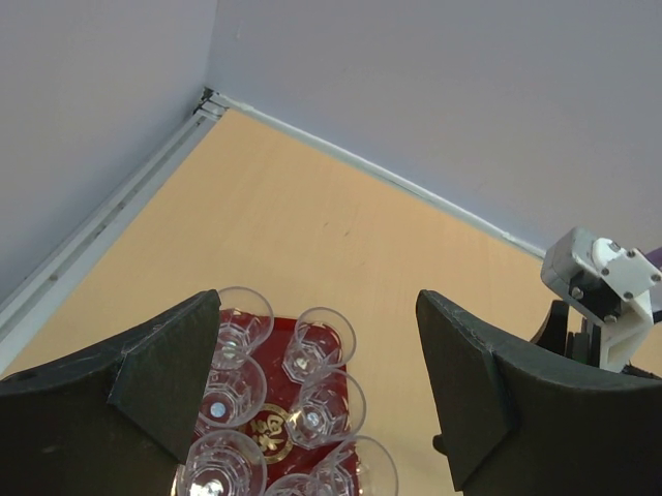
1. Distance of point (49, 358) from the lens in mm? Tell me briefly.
Around 354 millimeters.
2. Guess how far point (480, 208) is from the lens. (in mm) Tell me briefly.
Point (480, 208) sits about 748 millimeters away.
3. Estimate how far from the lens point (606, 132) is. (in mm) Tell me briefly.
Its depth is about 602 millimeters.
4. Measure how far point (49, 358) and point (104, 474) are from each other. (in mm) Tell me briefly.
351 millimeters
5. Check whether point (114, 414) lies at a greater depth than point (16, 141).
nope
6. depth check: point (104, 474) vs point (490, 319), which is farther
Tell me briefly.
Looks like point (490, 319).
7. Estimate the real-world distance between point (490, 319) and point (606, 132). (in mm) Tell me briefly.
About 331 millimeters apart.
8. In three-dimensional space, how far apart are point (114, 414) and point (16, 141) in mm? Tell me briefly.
My estimate is 361 millimeters.
